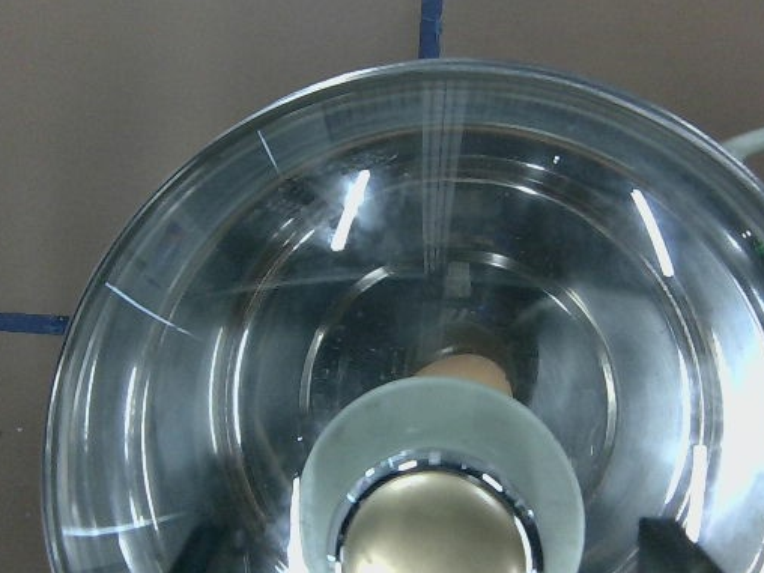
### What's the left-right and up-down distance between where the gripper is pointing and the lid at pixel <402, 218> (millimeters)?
3 millimeters to the left / 75 millimeters up.

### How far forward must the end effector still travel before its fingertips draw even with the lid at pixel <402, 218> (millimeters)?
118 millimeters.

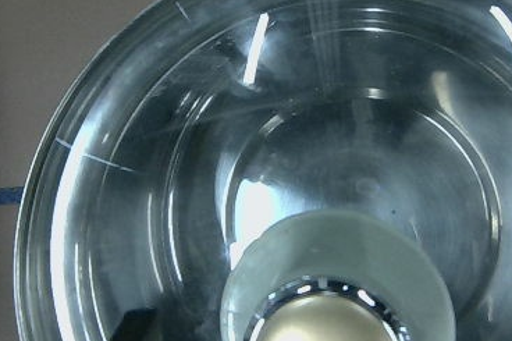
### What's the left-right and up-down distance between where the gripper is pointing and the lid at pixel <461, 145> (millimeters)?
62 millimeters to the right / 17 millimeters up.

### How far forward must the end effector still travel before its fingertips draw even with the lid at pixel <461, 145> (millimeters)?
148 millimeters.

